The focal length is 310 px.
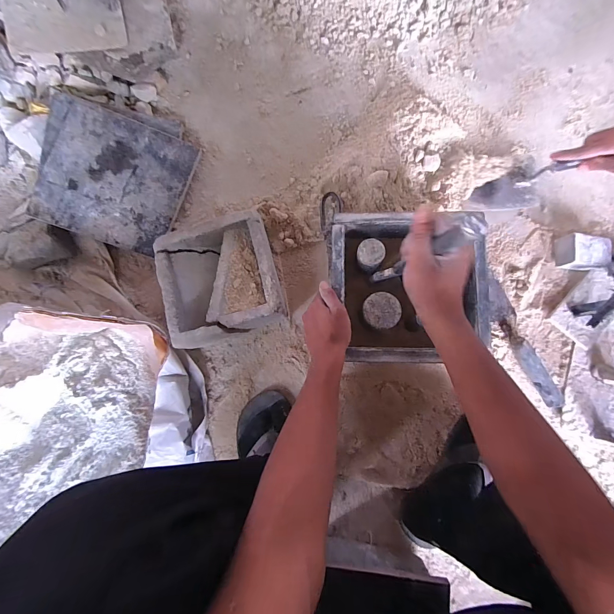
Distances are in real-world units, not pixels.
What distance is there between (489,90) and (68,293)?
3.214ft

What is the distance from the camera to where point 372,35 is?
0.67m

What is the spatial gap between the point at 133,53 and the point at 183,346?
0.58 m

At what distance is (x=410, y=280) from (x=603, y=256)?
0.47 metres

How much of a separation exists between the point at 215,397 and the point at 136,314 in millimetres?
233

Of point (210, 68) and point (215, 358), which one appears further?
point (210, 68)

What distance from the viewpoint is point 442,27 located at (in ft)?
2.17

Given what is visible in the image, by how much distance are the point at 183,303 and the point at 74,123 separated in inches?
16.62

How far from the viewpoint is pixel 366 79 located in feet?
2.17

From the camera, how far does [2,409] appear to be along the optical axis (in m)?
0.60

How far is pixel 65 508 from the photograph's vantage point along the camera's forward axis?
8.22 inches

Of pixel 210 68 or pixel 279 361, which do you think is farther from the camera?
pixel 210 68

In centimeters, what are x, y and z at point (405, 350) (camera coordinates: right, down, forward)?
(15.5, 6.9, 49.3)

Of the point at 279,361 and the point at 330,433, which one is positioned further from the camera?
the point at 279,361

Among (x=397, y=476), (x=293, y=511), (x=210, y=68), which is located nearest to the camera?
(x=293, y=511)

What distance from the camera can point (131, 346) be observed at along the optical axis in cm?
61.8

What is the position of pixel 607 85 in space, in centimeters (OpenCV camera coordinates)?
(60.8, -44.9, 63.7)

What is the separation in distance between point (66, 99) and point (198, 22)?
336 mm

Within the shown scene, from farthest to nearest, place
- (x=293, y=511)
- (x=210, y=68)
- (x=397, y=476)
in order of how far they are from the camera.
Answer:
(x=210, y=68)
(x=397, y=476)
(x=293, y=511)

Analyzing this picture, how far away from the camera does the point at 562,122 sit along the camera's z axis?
0.64m

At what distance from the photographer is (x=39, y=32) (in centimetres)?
58.6

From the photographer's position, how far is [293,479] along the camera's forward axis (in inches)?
10.70

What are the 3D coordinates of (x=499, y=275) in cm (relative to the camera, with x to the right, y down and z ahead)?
(37.3, -6.1, 60.9)
